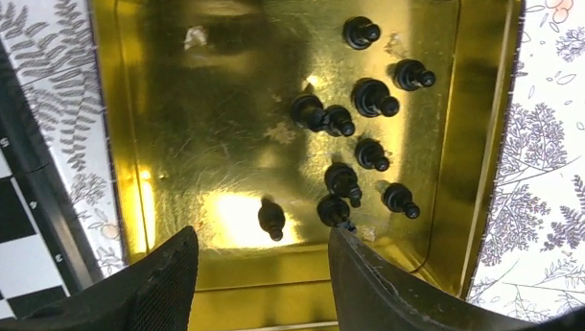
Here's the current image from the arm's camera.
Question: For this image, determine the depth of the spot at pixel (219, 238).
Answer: 234 mm

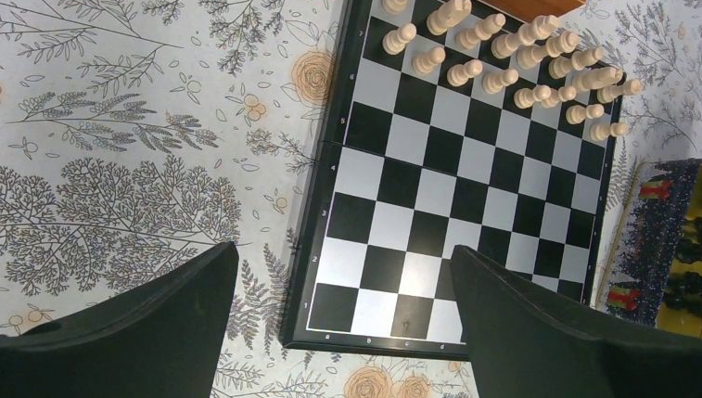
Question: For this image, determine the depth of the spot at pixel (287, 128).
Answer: 279 mm

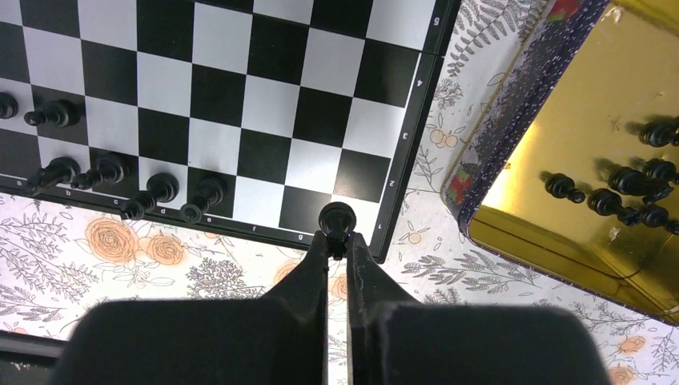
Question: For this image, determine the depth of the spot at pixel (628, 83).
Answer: 210 mm

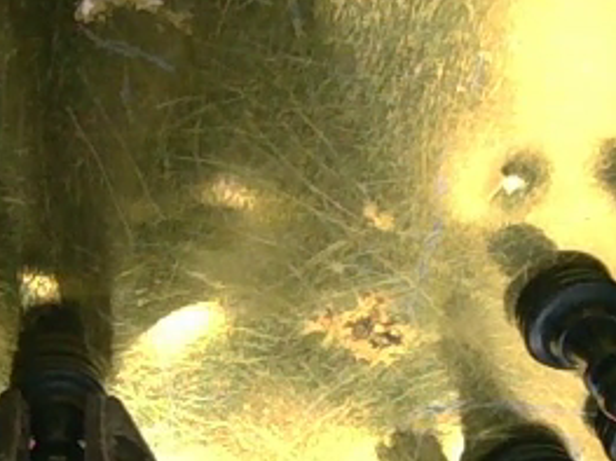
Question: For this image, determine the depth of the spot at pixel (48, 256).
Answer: 141 mm

